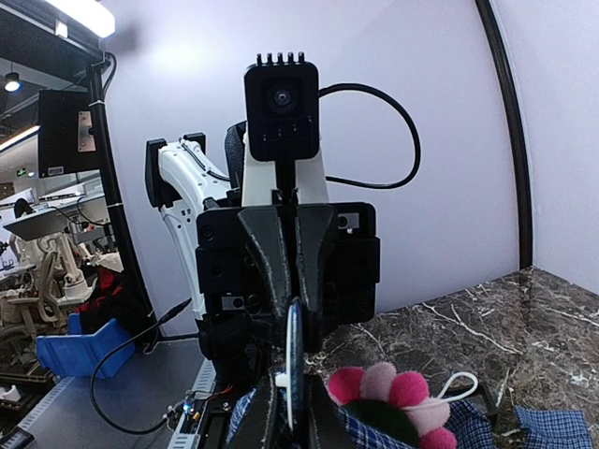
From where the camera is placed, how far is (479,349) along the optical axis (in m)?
0.459

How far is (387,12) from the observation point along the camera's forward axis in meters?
0.628

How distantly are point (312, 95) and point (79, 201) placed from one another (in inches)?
34.16

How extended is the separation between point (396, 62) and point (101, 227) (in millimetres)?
892

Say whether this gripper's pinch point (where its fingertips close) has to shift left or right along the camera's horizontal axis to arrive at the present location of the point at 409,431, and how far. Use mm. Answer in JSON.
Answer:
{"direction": "right", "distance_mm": 46}

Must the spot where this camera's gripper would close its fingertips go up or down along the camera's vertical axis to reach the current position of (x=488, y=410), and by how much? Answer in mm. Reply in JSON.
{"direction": "down", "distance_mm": 193}

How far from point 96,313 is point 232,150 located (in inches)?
24.89

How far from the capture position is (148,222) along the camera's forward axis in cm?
70.5

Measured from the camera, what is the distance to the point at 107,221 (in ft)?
2.664

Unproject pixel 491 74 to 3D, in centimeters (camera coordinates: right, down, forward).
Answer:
(51.9, -39.1, 65.5)

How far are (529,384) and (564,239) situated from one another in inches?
16.91

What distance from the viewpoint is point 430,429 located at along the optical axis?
0.106m

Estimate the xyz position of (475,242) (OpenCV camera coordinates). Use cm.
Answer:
(47.1, 4.4, 72.5)

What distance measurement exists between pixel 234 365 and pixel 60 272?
8.196ft

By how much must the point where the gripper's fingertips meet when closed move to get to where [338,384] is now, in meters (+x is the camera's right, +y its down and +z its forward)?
(0.020, 0.017, 0.032)

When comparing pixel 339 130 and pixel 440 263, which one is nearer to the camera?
pixel 339 130

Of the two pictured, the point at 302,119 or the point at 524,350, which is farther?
the point at 524,350

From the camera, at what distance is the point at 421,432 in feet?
0.343

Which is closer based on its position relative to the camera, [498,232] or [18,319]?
[498,232]

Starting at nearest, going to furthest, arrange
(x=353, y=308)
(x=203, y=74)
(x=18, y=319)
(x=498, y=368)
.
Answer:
(x=353, y=308) < (x=498, y=368) < (x=203, y=74) < (x=18, y=319)

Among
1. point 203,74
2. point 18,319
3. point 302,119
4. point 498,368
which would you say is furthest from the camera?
point 18,319

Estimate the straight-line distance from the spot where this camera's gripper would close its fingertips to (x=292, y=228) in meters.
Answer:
0.076

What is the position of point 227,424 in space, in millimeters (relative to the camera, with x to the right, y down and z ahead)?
(-100, 314, 434)

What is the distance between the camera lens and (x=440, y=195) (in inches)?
27.71

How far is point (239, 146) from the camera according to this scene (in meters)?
0.251

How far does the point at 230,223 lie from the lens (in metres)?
0.162

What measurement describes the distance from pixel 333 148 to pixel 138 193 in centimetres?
46.1
